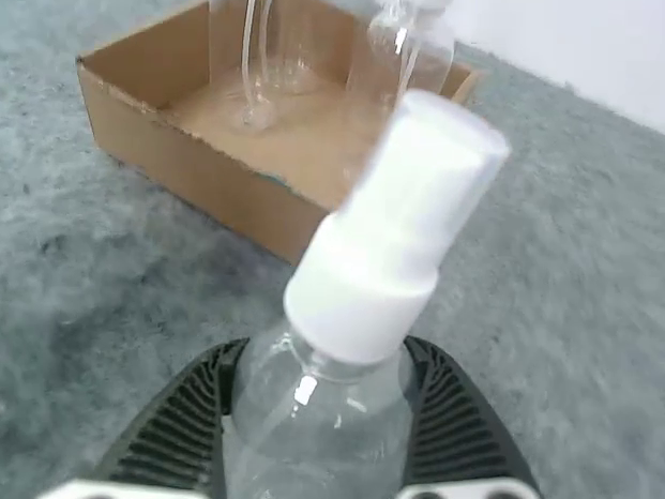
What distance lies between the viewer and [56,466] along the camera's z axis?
0.535ft

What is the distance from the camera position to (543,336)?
219 millimetres

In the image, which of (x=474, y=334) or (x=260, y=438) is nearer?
(x=260, y=438)

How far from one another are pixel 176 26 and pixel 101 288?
6.78 inches

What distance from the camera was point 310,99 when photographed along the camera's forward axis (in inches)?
13.81

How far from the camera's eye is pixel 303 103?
347 millimetres

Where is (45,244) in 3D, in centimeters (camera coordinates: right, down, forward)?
(-12.4, -0.2, 21.3)

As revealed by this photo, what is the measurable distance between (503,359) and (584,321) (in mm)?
49

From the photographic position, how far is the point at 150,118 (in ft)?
0.743

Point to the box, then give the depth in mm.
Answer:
[195,142], 224 mm

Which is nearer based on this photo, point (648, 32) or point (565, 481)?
point (565, 481)

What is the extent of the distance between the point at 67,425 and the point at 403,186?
155mm

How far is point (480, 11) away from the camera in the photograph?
17.57 inches

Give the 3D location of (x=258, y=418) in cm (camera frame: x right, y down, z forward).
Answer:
(-1.7, 3.9, 11.1)

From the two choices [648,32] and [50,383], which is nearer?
[50,383]

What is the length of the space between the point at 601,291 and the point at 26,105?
333 mm

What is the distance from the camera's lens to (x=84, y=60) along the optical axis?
24.2 cm

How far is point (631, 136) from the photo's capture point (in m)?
0.331
